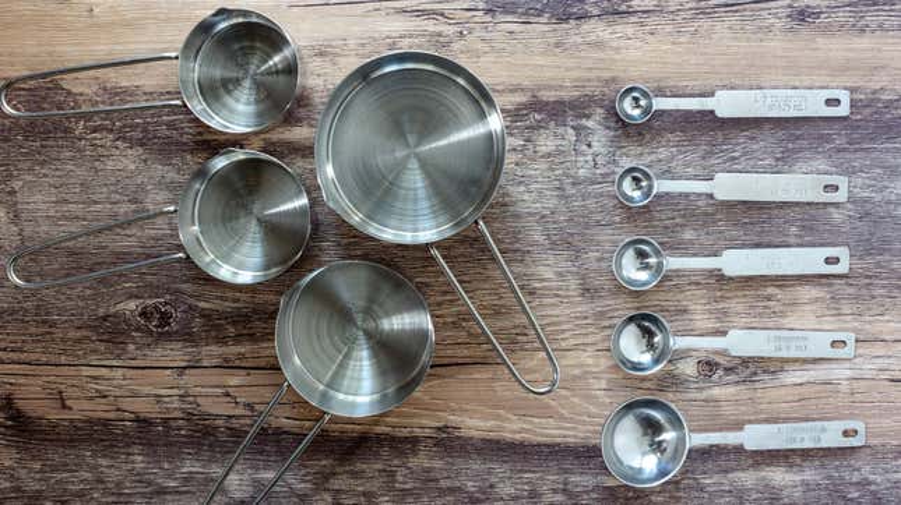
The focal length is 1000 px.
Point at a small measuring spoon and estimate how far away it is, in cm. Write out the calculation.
Location: (671, 440)
Edges: (601, 442), (863, 431)
Size in the image = sqrt((863 - 601)^2 + (442 - 431)^2) = 262 px
Physical size ≈ 13.1 cm
Depth = focal length * physical size / size in the image = 1000 * 13.1 / 262 = 50.0 cm
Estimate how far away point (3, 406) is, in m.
0.511
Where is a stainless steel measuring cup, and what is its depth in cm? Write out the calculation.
Location: (419, 163)
Edges: (363, 66), (545, 392)
Size in the image = sqrt((545 - 363)^2 + (392 - 66)^2) = 373 px
Physical size ≈ 17.8 cm
Depth = focal length * physical size / size in the image = 1000 * 17.8 / 373 = 47.7 cm
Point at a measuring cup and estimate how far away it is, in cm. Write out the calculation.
Location: (218, 222)
Edges: (9, 272), (308, 202)
Size in the image = sqrt((308 - 9)^2 + (272 - 202)^2) = 307 px
Physical size ≈ 15.0 cm
Depth = focal length * physical size / size in the image = 1000 * 15.0 / 307 = 48.9 cm
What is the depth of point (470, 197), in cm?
48.2
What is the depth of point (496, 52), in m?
0.497
